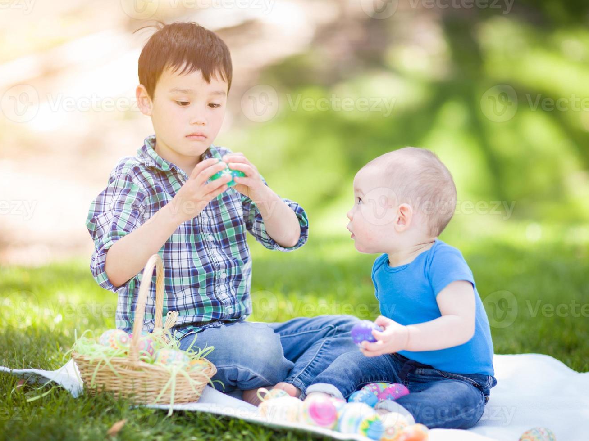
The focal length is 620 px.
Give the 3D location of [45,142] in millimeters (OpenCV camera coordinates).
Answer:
(-2846, -895, 7041)

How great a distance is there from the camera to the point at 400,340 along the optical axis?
6.33ft

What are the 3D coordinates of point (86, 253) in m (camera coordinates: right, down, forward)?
(-2.15, 0.34, 6.37)

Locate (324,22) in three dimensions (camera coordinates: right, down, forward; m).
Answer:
(0.44, -2.90, 9.05)

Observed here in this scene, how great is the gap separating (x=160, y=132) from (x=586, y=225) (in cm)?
530

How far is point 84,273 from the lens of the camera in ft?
14.6

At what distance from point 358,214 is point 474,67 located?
22.4 feet

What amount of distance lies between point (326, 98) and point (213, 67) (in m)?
5.82

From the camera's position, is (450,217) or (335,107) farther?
(335,107)

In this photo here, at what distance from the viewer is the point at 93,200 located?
2394mm

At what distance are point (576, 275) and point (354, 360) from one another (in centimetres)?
267

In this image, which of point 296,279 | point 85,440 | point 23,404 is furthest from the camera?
point 296,279

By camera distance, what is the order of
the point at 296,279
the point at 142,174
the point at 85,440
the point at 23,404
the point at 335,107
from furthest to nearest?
the point at 335,107, the point at 296,279, the point at 142,174, the point at 23,404, the point at 85,440

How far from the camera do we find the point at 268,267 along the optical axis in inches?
181

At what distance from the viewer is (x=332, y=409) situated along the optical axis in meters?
1.94

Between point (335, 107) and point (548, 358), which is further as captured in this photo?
point (335, 107)

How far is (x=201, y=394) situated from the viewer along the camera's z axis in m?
2.24

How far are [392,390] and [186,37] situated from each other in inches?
61.4

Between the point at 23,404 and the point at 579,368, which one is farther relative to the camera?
the point at 579,368

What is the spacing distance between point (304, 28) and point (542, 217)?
169 inches

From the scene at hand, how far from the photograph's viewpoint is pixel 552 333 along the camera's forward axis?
130 inches

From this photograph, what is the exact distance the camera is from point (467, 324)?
201 centimetres

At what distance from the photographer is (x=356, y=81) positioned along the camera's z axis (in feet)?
27.1
